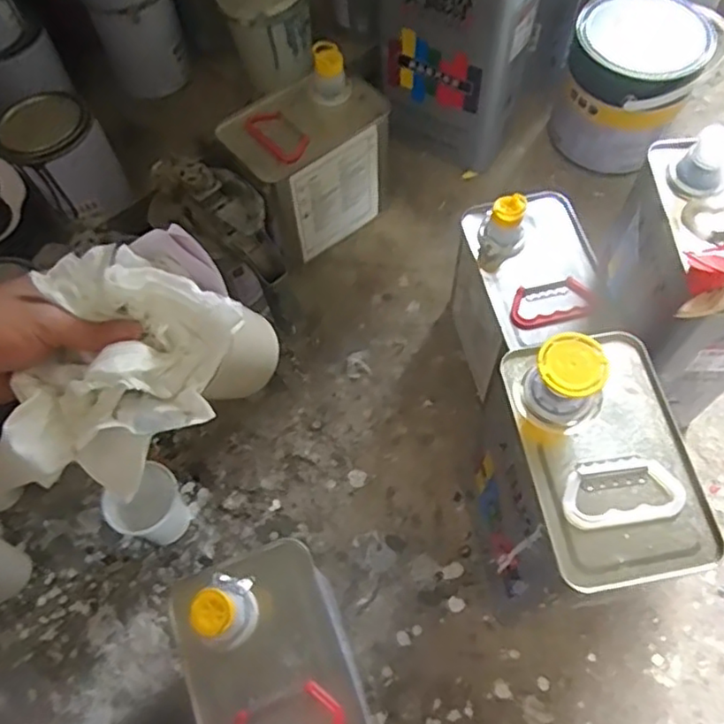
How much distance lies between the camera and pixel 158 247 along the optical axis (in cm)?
41.7

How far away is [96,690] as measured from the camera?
0.595m

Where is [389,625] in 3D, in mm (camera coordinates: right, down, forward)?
(26, 254, 611)

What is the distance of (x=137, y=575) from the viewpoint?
641 mm

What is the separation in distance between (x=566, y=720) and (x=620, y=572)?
27.0 cm

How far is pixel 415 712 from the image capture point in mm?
577

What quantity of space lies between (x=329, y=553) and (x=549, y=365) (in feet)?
1.132

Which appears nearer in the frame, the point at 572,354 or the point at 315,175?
the point at 572,354

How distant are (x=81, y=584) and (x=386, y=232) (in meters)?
0.533

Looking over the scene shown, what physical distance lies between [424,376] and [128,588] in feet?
1.248

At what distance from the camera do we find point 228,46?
873 millimetres

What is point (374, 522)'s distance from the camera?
65.8cm

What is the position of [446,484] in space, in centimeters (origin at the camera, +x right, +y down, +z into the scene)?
(9.0, 13.0, 67.0)

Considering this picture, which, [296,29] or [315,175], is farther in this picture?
[296,29]

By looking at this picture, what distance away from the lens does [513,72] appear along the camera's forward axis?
779 millimetres

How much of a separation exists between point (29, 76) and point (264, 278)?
1.339ft

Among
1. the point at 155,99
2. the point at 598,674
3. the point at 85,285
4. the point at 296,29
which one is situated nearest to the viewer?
the point at 85,285

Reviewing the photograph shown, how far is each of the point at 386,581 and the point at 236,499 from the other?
17.6cm

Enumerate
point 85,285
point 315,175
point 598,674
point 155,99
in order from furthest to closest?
point 155,99 → point 315,175 → point 598,674 → point 85,285

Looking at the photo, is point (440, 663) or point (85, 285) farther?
point (440, 663)

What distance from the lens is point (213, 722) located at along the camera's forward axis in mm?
446

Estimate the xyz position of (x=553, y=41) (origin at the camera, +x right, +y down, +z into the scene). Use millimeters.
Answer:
(255, -425, 852)

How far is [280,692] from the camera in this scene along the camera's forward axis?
0.454 metres
